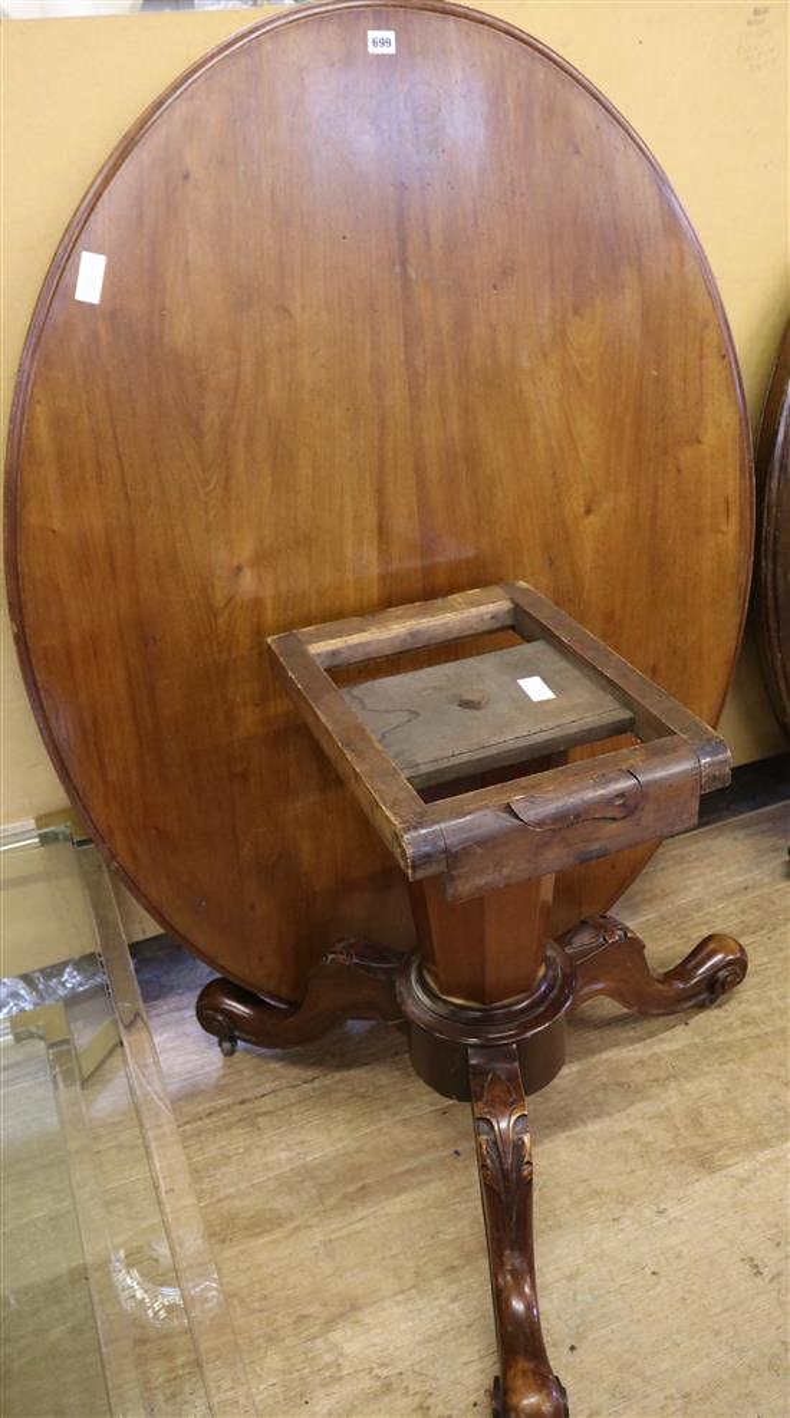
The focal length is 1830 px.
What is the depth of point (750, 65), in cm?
248.2
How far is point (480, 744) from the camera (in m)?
2.039
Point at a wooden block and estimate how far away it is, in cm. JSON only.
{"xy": [487, 713], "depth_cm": 210.3}
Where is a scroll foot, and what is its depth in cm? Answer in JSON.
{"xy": [319, 1006], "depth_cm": 248.3}
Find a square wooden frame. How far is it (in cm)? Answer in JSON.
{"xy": [523, 802], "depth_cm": 192.5}
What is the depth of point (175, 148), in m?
2.082
